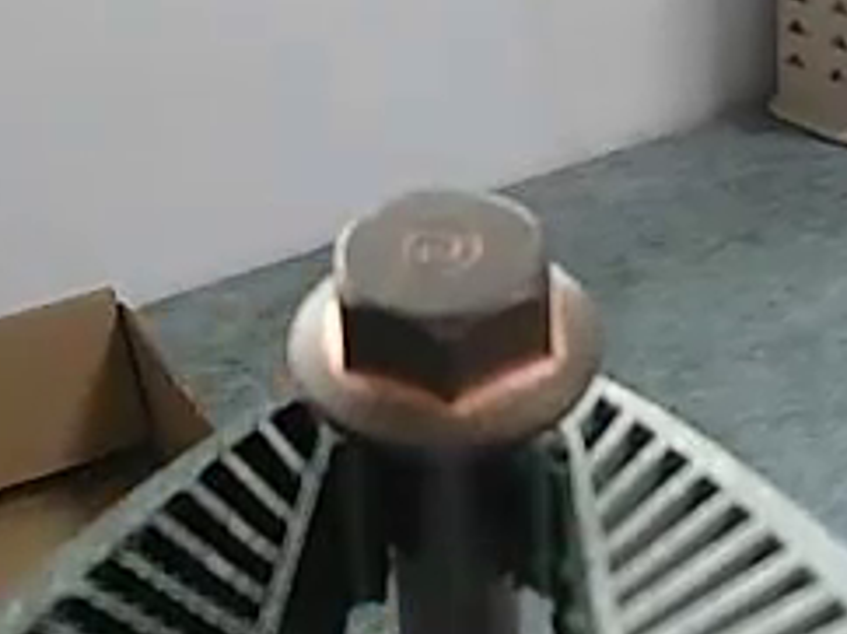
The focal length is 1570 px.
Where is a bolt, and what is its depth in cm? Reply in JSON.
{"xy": [439, 274], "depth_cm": 11.3}
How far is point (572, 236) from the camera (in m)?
0.64
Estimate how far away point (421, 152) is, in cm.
64.6
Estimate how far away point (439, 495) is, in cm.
11.7
